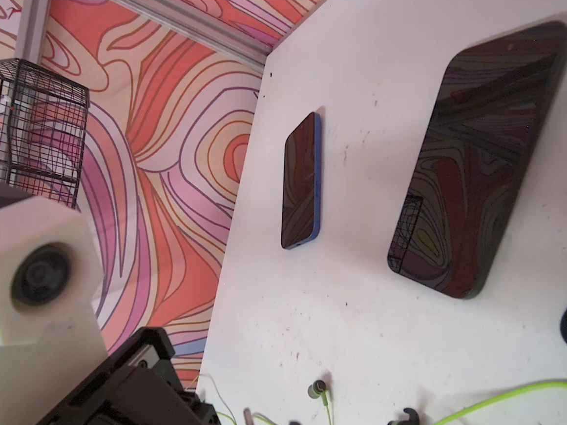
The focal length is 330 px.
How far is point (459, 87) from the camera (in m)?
0.227
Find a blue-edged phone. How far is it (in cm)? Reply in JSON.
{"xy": [304, 141], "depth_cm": 40.7}
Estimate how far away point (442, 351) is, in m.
0.210
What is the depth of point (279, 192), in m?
0.465
